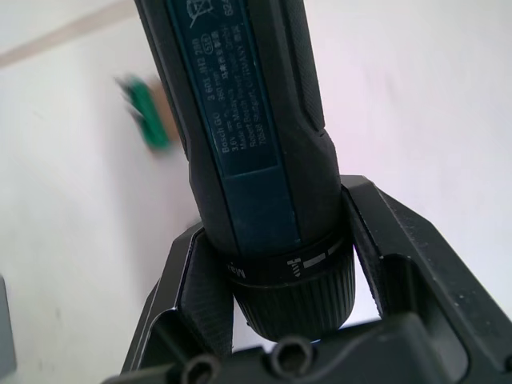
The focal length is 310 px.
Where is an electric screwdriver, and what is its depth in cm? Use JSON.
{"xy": [235, 63], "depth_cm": 5.8}
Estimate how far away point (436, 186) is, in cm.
14.8
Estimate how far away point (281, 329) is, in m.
0.08
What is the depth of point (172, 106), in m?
0.06
